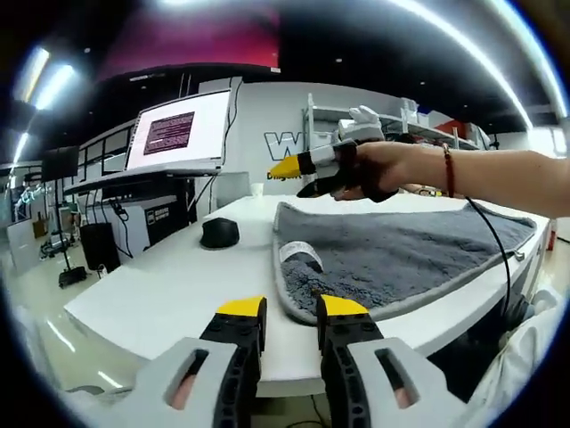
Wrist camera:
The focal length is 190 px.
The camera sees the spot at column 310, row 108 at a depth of 209 centimeters.
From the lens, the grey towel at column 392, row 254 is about 19 centimeters away.
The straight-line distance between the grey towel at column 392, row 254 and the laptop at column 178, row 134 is 54 centimeters.
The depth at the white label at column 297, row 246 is 18 centimeters.
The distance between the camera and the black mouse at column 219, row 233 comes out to 26 centimeters.
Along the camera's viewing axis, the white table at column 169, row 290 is 14 centimeters out.
